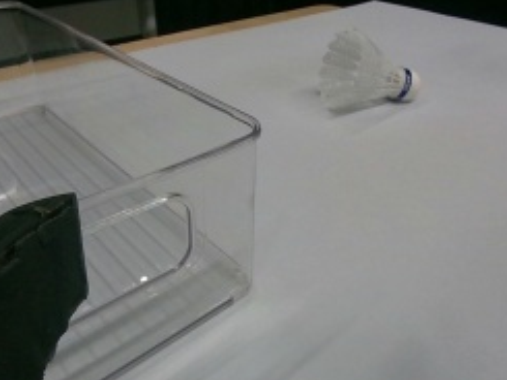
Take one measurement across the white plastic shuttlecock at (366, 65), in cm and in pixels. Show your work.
True size ≈ 5.4 cm
Edge pixels: (361, 34), (372, 103)
Size in pixels = √((372 − 361)² + (103 − 34)²) = 70 px
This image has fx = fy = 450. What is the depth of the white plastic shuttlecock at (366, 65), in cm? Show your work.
Depth = focal length × true size / size in pixels = 450 × 5.4 / 70 = 34.7 cm
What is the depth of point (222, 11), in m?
1.721
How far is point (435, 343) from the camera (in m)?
0.179
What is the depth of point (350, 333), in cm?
18.1
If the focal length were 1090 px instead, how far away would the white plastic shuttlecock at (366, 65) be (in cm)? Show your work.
Depth = focal length × true size / size in pixels = 1090 × 5.4 / 70 = 84.1 cm
